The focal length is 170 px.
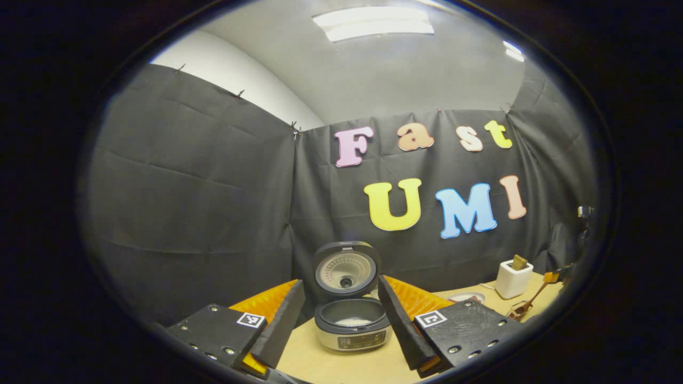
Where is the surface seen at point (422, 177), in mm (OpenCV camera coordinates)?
(515, -113, 993)

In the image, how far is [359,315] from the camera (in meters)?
0.458

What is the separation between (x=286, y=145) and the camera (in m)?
1.396

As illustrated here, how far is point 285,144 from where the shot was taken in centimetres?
138.6

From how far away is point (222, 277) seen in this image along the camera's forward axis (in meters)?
0.610

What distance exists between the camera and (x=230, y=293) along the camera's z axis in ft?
1.970

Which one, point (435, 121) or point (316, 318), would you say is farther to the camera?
point (435, 121)

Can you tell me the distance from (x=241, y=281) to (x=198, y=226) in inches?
15.98

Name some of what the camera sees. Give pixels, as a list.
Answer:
- rice cooker (351, 323)

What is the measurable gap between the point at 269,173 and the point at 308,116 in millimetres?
2253

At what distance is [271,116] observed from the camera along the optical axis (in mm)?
1305

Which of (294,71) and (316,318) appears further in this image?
(294,71)

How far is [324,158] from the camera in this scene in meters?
1.323

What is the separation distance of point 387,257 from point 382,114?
4.244 feet

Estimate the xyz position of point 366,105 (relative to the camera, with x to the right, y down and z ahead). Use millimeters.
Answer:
(477, -1896, 2832)

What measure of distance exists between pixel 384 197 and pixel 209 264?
1.083 metres

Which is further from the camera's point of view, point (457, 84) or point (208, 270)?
point (457, 84)

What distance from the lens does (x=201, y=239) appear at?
588 mm
